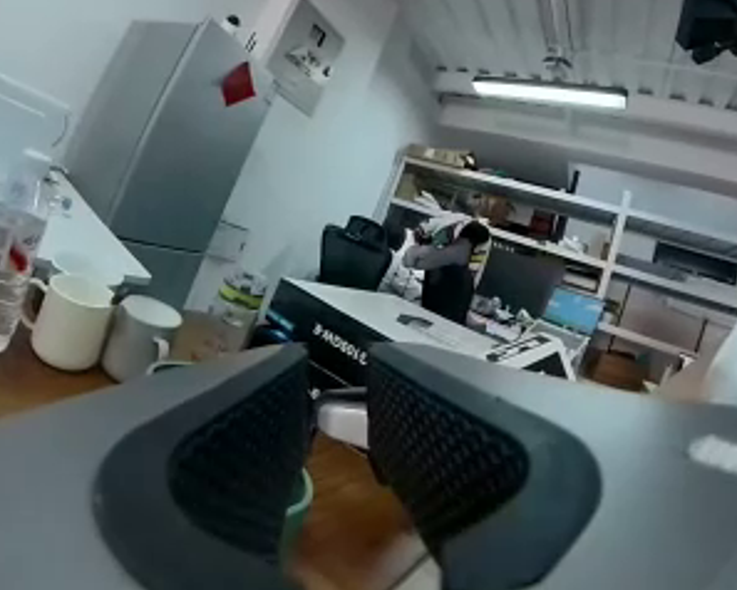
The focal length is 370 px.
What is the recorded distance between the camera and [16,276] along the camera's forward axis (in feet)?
0.987

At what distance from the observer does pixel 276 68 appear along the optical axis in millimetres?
1814

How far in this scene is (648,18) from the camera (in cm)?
183.2

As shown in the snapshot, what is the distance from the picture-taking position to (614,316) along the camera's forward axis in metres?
3.684

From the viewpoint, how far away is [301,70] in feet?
6.475

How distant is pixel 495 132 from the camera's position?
356.8cm

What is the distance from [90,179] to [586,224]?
3.807 m

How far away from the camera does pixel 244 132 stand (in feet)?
4.589

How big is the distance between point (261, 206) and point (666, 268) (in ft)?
11.991

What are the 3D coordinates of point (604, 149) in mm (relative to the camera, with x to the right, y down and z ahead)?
(2305, -1238, 3143)

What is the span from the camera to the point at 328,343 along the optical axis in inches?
23.36

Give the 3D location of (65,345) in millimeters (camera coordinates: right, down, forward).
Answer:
(-342, 82, 369)

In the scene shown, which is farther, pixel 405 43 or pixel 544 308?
pixel 405 43

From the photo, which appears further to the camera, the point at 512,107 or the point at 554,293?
the point at 512,107

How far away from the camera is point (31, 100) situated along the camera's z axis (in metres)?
0.583

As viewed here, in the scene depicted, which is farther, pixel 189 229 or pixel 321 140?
pixel 321 140

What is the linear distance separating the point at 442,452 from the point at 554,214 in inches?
149.85

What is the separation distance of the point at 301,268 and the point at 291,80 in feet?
4.573

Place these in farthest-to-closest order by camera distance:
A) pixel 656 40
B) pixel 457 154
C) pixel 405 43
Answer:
pixel 457 154 > pixel 405 43 > pixel 656 40

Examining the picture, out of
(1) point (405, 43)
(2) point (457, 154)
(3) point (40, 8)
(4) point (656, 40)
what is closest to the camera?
(3) point (40, 8)

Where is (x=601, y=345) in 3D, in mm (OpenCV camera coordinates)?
(2091, 554, 3291)

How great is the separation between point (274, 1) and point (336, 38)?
526mm

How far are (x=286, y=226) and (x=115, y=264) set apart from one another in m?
1.852
